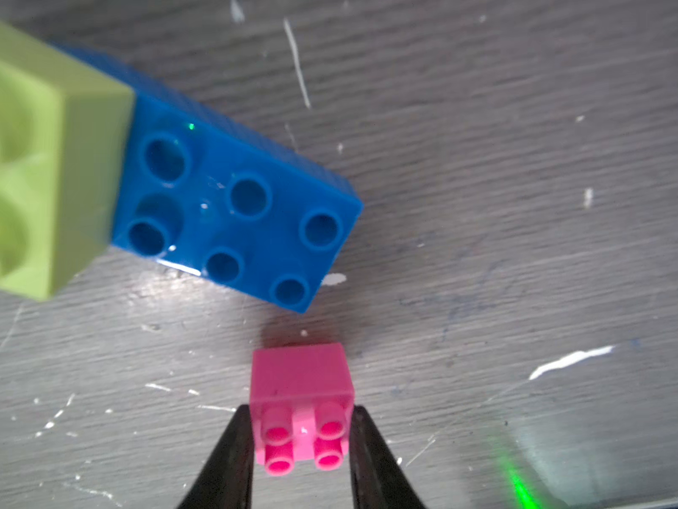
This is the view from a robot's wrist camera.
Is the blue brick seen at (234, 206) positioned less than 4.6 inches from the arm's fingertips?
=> Yes.
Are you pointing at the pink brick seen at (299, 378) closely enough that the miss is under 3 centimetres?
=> Yes.
